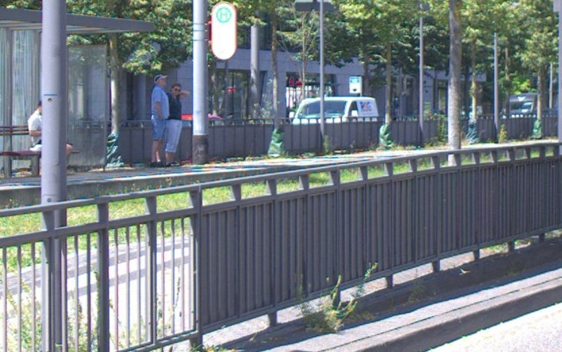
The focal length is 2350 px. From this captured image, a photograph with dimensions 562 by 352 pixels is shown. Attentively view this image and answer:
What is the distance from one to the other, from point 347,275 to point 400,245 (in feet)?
3.38

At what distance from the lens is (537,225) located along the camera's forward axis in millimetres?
20900

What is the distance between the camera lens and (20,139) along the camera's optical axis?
38429 millimetres

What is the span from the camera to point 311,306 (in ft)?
49.2

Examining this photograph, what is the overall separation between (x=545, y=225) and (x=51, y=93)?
1814 cm

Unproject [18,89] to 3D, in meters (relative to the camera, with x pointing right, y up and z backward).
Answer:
(-4.20, 1.37, -37.46)

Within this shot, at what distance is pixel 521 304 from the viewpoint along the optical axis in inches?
734

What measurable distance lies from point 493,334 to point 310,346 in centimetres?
234

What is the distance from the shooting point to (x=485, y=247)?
1925cm

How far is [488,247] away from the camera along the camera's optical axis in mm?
18892

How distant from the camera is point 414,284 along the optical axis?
55.1ft

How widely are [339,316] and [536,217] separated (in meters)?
6.03

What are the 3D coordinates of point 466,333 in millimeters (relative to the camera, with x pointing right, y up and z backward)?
(1252, -1053, -15985)

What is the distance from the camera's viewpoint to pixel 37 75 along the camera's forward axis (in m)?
39.7

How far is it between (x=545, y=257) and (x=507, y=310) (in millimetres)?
2987

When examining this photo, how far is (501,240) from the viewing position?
19744 millimetres

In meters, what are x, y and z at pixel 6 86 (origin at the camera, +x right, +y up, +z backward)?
(-4.49, 1.45, -38.30)
